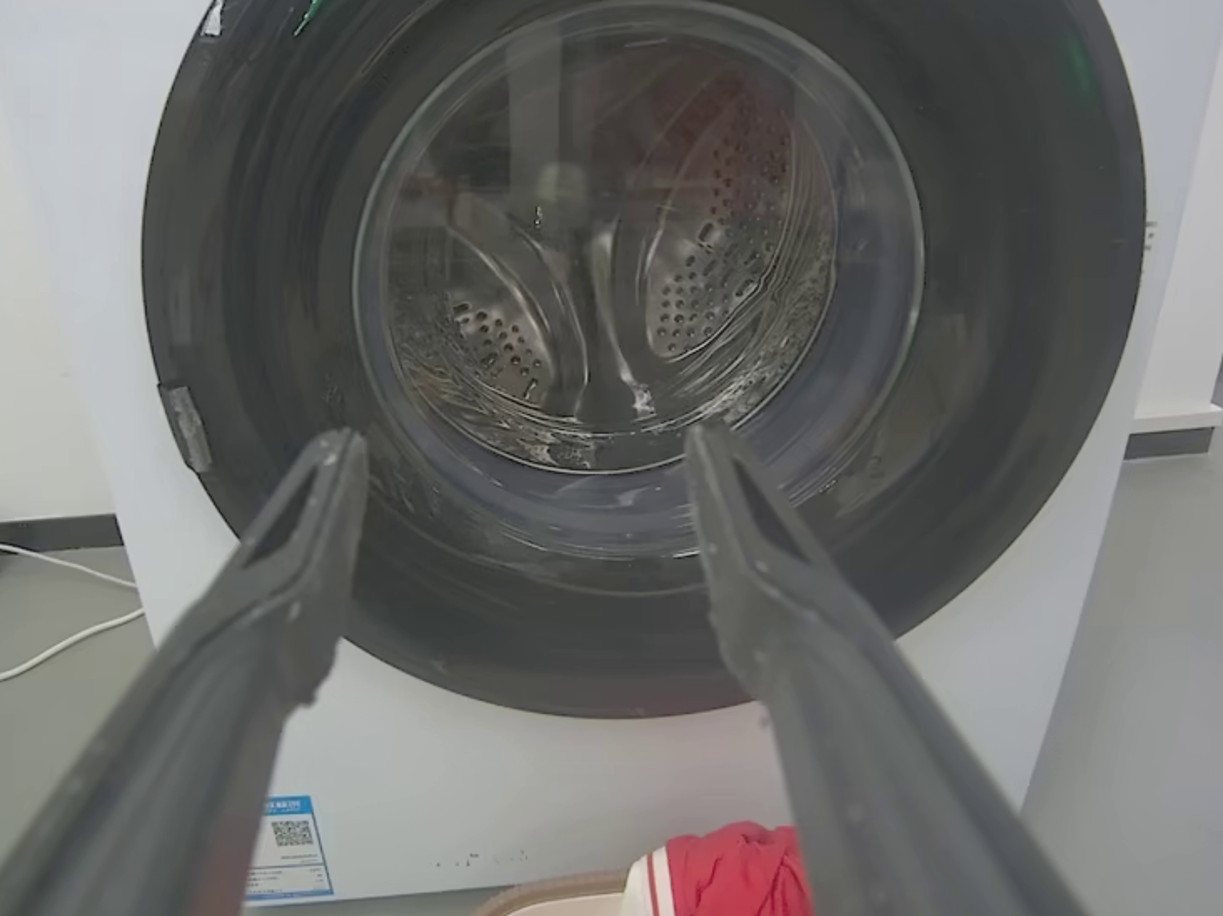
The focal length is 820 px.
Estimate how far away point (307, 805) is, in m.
0.57
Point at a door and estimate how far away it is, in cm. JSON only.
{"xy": [1035, 242], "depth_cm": 40.0}
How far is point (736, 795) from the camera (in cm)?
58.8
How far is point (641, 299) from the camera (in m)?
0.49
